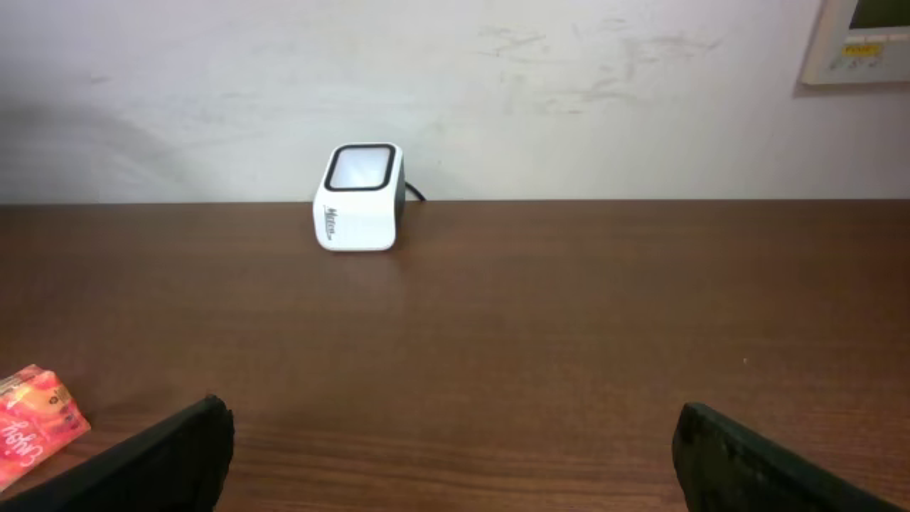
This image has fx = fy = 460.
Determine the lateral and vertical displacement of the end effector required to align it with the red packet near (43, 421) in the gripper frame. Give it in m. left by 0.254, down by 0.141
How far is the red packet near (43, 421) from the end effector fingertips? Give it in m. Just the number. 0.323
